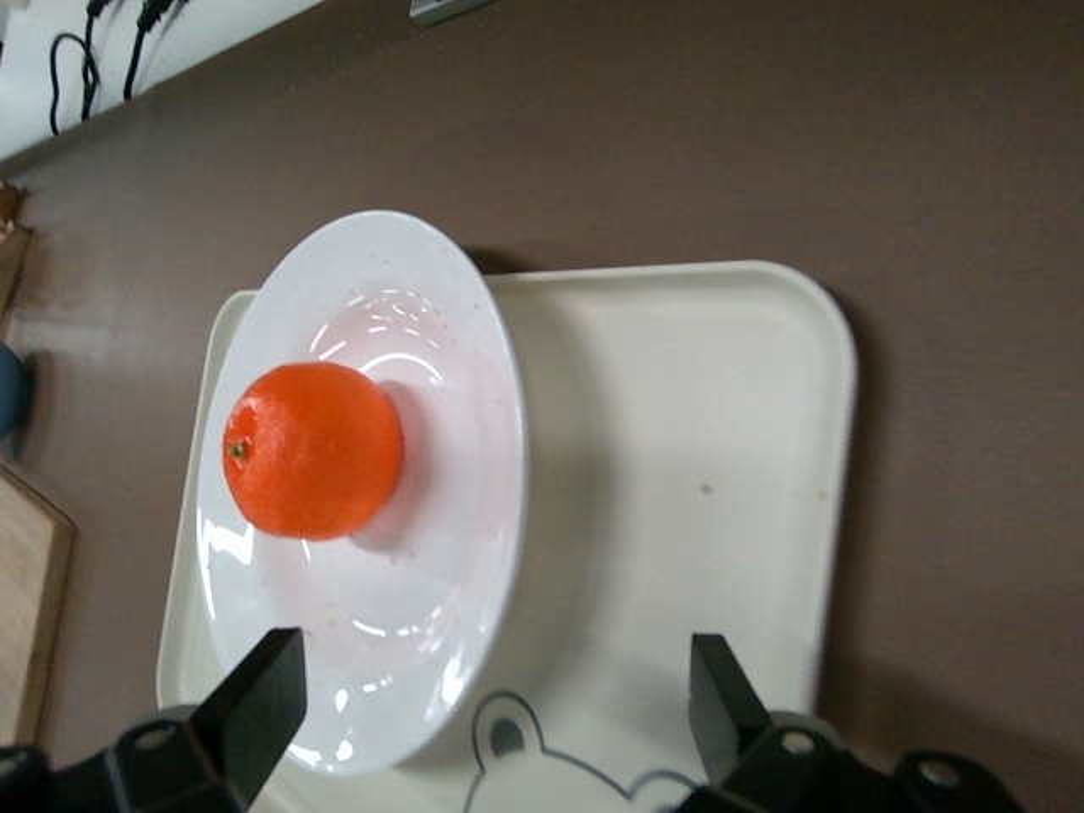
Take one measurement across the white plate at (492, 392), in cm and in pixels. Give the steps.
Physical size ~ 22.7 cm
Edges: (335, 773), (386, 211)
Size in pixels = sqrt((386 - 335)**2 + (773 - 211)**2) = 564 px
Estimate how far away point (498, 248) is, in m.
0.28
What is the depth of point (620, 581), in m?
0.21
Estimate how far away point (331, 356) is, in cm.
31.8
